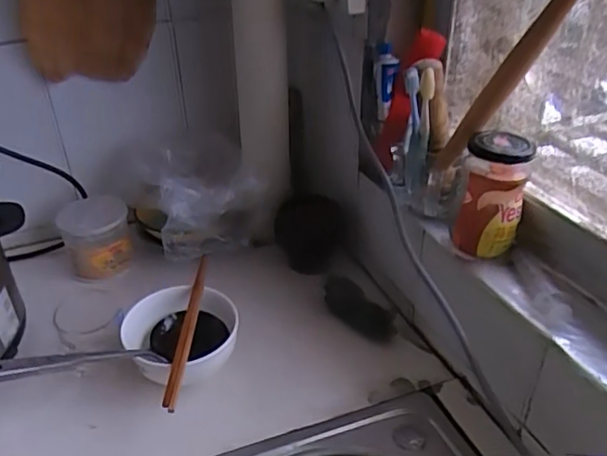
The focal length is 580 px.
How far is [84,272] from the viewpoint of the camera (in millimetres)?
845

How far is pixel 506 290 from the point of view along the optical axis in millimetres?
601

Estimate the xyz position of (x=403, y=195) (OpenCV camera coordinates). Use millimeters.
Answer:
(126, -42, 750)

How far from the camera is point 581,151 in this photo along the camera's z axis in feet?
1.91

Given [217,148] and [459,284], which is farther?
[217,148]

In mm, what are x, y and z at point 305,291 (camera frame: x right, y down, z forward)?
(1, 87, 798)

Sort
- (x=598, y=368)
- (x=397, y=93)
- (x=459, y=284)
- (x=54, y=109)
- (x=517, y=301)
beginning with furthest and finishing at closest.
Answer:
(x=54, y=109)
(x=397, y=93)
(x=459, y=284)
(x=517, y=301)
(x=598, y=368)

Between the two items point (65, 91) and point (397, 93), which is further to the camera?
point (65, 91)

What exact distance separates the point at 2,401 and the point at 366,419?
1.395 feet

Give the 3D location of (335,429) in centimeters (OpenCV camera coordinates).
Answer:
(3.5, 22.2, 63.4)

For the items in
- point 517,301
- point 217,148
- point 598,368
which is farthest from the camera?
point 217,148

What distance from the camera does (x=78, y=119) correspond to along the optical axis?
2.767ft

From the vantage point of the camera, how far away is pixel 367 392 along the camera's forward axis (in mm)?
675

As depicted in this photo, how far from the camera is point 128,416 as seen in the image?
2.122 ft

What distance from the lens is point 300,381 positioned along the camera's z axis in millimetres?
681

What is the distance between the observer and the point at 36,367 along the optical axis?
50.9 cm

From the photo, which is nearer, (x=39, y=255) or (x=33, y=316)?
(x=33, y=316)

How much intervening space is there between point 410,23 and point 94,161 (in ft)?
1.62

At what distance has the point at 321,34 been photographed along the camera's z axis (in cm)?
82.8

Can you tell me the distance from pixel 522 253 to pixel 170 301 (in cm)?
41.9

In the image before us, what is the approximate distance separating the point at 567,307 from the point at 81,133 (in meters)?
0.69

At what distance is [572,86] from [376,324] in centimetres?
35.2

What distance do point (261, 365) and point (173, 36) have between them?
49.0cm
